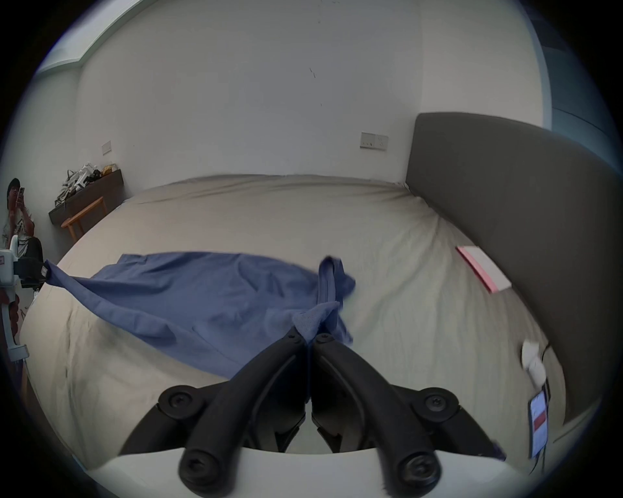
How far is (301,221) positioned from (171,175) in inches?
45.19

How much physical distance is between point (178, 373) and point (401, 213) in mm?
821

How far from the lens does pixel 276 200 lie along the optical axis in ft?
2.335

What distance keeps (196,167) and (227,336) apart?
120.4 cm

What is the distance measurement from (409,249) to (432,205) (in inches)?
20.07

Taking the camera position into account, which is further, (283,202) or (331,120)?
(331,120)

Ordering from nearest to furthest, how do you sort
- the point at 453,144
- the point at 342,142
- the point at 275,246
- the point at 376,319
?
the point at 376,319, the point at 275,246, the point at 453,144, the point at 342,142

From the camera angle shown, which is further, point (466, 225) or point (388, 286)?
point (466, 225)

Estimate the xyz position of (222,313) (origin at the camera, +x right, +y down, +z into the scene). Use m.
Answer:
(-0.146, 0.105, 0.268)

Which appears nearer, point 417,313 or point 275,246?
point 417,313

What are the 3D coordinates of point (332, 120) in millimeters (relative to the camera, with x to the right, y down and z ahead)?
(116, -734, 883)

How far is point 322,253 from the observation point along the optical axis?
1.472 ft

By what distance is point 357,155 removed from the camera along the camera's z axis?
1.005 meters

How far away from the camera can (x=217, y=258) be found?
39.2 cm

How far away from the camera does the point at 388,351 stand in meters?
0.245

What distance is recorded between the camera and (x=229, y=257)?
397mm

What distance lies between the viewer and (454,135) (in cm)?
53.8

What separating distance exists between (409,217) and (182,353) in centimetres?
78.9

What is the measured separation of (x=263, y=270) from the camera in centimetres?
36.1

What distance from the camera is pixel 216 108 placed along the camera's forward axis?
78.7cm

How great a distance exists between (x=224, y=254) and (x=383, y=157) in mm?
1064

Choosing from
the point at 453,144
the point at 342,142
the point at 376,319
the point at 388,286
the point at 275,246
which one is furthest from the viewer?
the point at 342,142

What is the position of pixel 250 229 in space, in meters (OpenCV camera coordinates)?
(-0.184, -0.060, 0.529)
